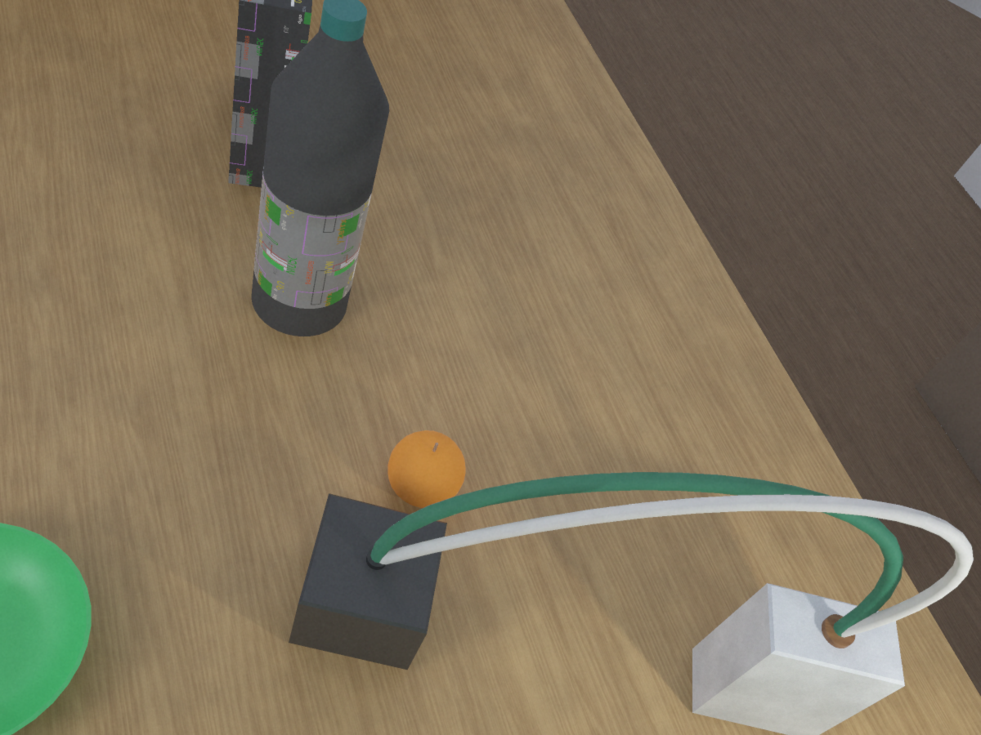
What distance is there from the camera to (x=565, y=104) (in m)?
1.185

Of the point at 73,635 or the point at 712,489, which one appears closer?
the point at 712,489

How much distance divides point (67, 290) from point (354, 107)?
0.331 m

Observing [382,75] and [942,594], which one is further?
[382,75]

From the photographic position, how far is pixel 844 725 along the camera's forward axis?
0.784 metres

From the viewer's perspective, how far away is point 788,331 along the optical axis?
2305 mm

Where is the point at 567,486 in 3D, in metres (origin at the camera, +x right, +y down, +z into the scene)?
(0.048, 0.075, 0.607)

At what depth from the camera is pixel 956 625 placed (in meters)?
1.922

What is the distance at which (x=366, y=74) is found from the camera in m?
0.692

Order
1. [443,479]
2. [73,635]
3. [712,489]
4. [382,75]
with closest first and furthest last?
[712,489] < [73,635] < [443,479] < [382,75]

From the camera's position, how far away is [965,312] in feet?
8.272

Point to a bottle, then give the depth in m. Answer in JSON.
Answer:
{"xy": [318, 175], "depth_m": 0.724}

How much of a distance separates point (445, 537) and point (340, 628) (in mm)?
104

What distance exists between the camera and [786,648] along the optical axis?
0.658 m

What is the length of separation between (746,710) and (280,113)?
564 mm

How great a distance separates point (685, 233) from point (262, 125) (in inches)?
18.91

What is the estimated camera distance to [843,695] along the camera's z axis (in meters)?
0.693

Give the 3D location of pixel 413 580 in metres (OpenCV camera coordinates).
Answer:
(-0.054, 0.150, 0.681)
